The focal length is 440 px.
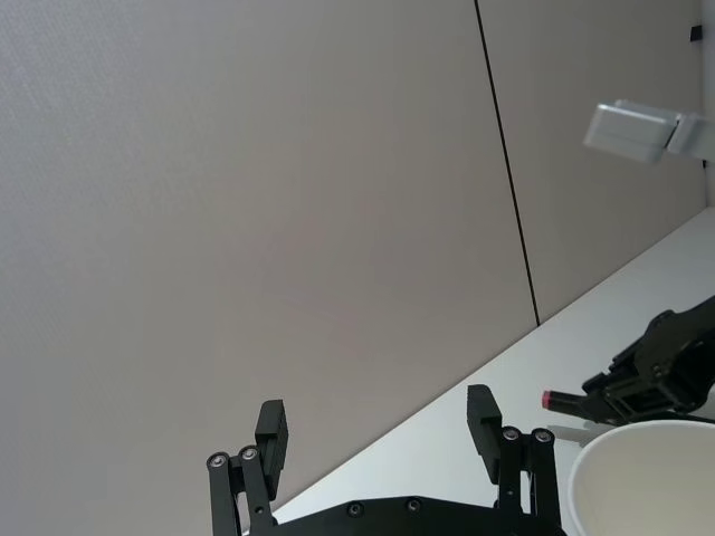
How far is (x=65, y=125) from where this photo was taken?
27.2 centimetres

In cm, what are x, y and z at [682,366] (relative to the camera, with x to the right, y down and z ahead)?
(18.2, 6.0, 24.6)

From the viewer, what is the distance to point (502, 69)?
438 mm

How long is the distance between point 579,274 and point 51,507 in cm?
55.6

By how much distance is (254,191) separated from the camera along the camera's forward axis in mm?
333

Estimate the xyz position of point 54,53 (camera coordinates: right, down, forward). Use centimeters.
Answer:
(-18.6, -12.7, 26.6)

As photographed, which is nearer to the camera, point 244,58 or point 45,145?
point 45,145

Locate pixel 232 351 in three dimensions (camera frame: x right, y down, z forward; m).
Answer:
(-0.098, 0.069, 0.340)

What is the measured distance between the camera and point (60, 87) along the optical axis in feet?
0.88

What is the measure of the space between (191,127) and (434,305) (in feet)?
0.87

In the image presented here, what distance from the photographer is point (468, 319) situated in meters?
0.46

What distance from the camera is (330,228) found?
0.37m

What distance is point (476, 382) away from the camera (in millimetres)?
452

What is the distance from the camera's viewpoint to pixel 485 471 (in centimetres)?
35.2

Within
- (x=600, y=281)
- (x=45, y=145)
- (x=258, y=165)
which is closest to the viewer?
(x=45, y=145)

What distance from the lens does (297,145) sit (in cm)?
34.6

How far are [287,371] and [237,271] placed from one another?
0.09 meters

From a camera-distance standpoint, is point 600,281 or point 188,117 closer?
point 188,117

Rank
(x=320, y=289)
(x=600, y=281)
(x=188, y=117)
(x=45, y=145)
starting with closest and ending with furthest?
(x=45, y=145) → (x=188, y=117) → (x=320, y=289) → (x=600, y=281)

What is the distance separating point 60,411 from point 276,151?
9.15 inches

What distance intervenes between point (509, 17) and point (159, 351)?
443 millimetres

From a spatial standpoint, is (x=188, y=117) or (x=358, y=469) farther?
(x=358, y=469)

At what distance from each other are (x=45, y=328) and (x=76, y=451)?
88mm
